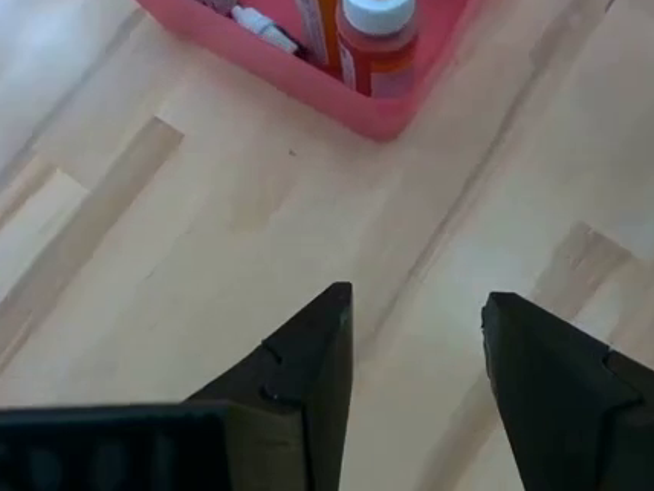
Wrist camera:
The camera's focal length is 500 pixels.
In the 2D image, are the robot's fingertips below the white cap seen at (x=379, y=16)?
yes

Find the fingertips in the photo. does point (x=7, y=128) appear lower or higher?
higher

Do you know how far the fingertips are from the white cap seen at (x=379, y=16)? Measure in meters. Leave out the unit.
0.112

